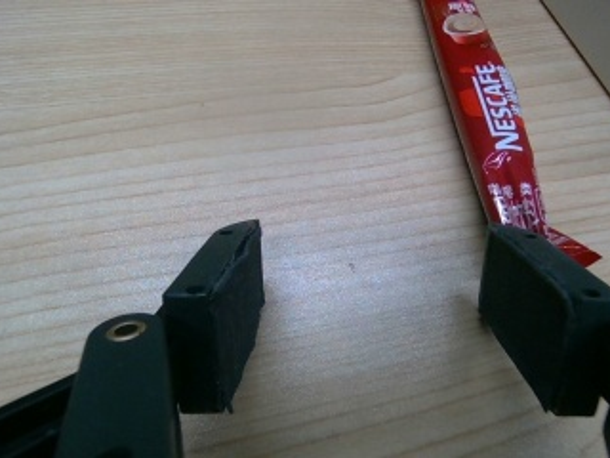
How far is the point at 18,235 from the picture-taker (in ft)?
0.406

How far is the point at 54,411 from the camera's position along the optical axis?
65mm

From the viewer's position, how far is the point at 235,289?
7.7 centimetres

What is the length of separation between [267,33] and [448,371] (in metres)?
0.141

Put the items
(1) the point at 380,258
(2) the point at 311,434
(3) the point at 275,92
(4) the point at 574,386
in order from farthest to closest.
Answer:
1. (3) the point at 275,92
2. (1) the point at 380,258
3. (2) the point at 311,434
4. (4) the point at 574,386

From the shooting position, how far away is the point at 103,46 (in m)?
0.163

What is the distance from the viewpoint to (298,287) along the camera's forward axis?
0.114 meters

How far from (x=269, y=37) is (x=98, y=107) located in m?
0.069

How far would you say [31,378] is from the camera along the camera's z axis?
0.105 meters

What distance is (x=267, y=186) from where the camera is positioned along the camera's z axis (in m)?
0.130

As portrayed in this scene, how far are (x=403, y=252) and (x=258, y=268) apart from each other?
0.153ft

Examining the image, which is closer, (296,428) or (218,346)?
(218,346)

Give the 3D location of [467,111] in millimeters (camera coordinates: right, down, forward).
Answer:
(52, -37, 127)

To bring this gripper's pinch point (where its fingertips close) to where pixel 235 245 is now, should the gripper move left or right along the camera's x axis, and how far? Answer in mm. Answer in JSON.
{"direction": "left", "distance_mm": 31}

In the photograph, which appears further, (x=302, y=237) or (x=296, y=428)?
(x=302, y=237)

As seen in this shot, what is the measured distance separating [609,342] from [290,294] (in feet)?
0.240

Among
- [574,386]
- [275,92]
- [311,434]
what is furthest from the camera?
[275,92]

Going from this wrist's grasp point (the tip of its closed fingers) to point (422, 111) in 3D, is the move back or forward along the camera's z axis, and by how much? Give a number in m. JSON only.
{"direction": "forward", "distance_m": 0.033}

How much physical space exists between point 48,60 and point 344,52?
0.111 m

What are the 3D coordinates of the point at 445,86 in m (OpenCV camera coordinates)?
(0.052, -0.052, 0.149)

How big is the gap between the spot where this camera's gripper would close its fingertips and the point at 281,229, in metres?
0.027

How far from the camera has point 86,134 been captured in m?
0.141

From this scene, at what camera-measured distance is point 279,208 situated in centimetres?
12.7

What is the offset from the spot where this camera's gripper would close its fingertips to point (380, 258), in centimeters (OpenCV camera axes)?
(0.4, 0.1, 0.5)

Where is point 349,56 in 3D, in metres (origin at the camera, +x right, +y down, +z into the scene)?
(0.018, -0.067, 0.160)

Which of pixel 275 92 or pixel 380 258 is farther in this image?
pixel 275 92
